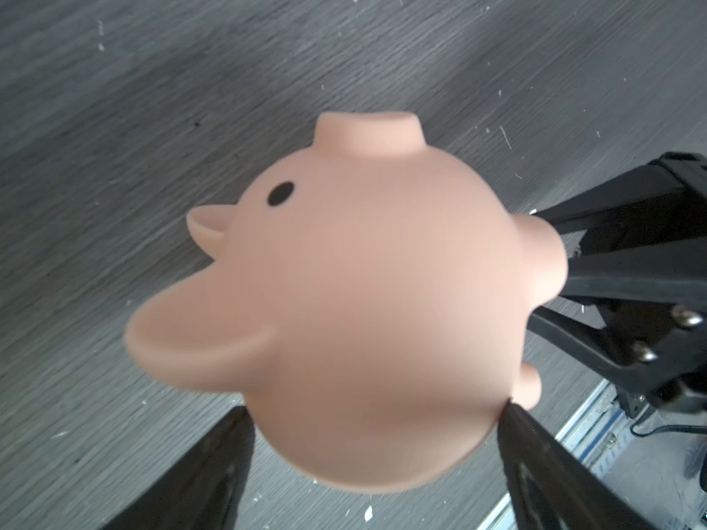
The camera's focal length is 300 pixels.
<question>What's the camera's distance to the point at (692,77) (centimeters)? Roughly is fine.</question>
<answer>Its depth is about 24 centimeters.</answer>
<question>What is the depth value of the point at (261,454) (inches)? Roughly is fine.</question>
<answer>Roughly 7 inches from the viewpoint.</answer>
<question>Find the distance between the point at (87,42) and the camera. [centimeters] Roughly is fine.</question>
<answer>Maybe 10 centimeters.</answer>
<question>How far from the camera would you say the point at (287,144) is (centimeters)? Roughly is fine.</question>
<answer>It's about 14 centimeters away.</answer>
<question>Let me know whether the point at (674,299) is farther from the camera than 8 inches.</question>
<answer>no</answer>
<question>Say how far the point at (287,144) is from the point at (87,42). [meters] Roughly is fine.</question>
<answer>Somewhere around 0.07 meters.</answer>
